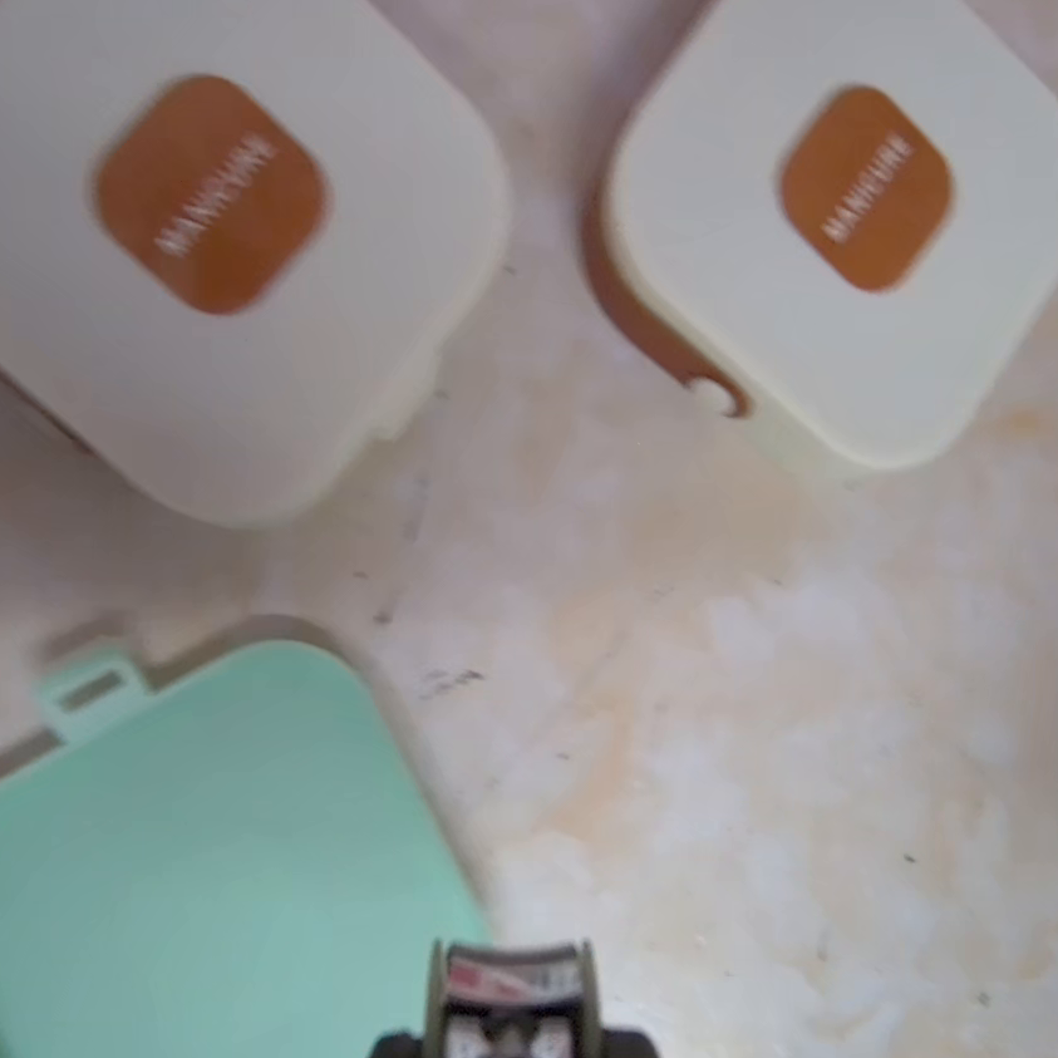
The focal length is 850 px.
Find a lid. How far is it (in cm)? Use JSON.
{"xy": [187, 188], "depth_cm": 16.9}
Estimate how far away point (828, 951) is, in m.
0.227
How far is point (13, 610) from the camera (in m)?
0.188
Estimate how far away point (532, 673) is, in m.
0.211
